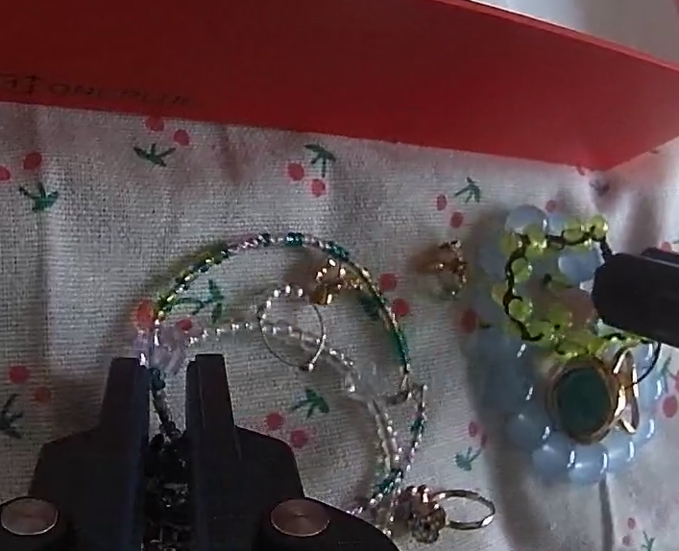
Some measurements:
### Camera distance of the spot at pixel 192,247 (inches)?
~5.4 inches

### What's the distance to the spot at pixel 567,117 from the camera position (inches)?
~6.2 inches

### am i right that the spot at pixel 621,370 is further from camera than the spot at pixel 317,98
yes

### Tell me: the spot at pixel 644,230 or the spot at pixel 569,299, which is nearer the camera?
the spot at pixel 569,299

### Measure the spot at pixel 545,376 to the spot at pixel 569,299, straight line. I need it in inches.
~0.8 inches

